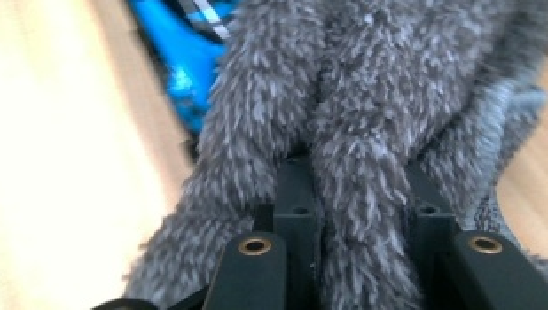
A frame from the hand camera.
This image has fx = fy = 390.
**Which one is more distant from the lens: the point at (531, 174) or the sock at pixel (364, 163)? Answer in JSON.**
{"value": "point at (531, 174)"}

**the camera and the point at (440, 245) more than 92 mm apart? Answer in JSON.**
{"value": false}

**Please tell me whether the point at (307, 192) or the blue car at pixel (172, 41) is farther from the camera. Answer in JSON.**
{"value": "blue car at pixel (172, 41)"}

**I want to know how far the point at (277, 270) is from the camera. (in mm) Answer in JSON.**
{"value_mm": 62}

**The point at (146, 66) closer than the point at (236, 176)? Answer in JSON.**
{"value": false}

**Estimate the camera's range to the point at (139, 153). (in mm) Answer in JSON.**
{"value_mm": 124}

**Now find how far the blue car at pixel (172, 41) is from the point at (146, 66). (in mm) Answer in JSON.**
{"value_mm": 20}

